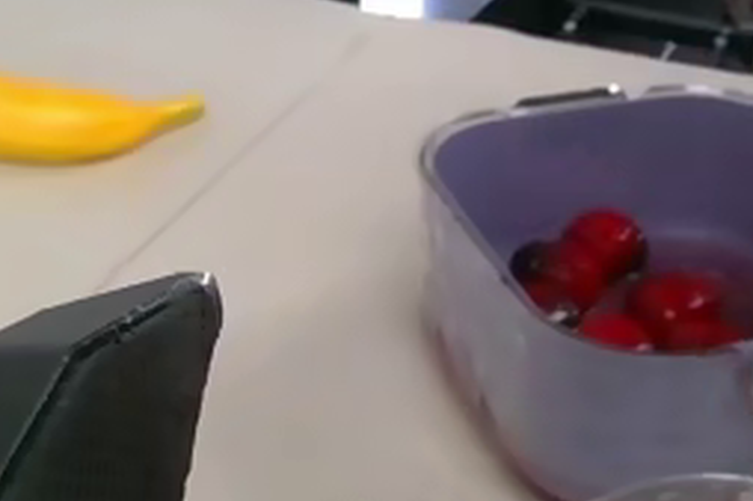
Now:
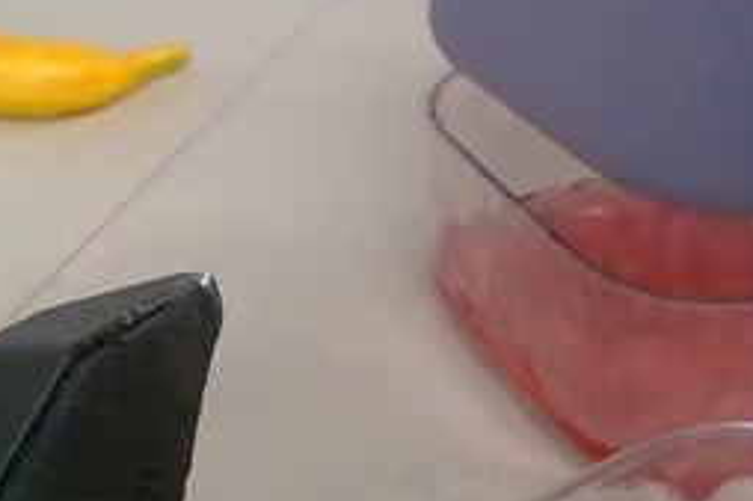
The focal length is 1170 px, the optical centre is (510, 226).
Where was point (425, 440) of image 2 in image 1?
[417, 482]
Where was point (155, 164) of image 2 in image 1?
[167, 210]
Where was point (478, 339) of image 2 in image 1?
[472, 387]
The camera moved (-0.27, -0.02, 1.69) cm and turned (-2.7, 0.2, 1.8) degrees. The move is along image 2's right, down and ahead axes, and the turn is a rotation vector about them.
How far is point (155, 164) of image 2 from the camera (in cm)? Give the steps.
Match in image 1: (167, 210)
Lens distortion: small
With the camera's turn undone = (167, 210) rotated by (2.7, -0.2, -1.8) degrees = (161, 166)
Parallax in x = 161 - 155 = 6 px, too small to triangulate
Estimated depth: about 46.7 cm
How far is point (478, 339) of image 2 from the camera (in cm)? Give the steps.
Match in image 1: (472, 387)
Lens distortion: small
With the camera's turn undone = (472, 387) rotated by (2.7, -0.2, -1.8) degrees = (472, 332)
Parallax in y = 332 - 339 = -7 px, too small to triangulate
Estimated depth: about 37.2 cm
